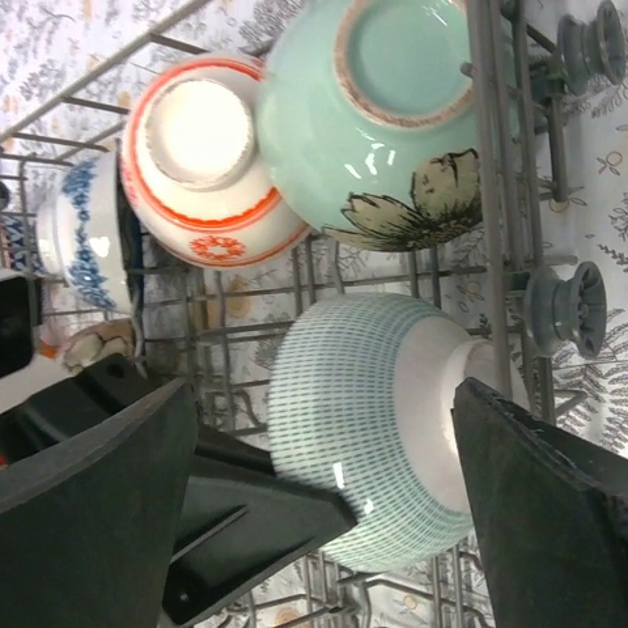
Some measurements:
left shift needed to align gripper with the blue-and-white bowl at <80, 236>?
yes
The flower sits on which side of the fingers, left or right?
right
distance camera the red-and-white bowl at <204, 157>
Answer in inches. No need to be exact.
10 inches
Quick one: is the red-and-white bowl at <204, 157> leftward of the tool tip?
yes
How far does the arm still need to advance before the fingertips are even with the blue-and-white bowl at <80, 236>, in inches? No need to be exact.
7 inches
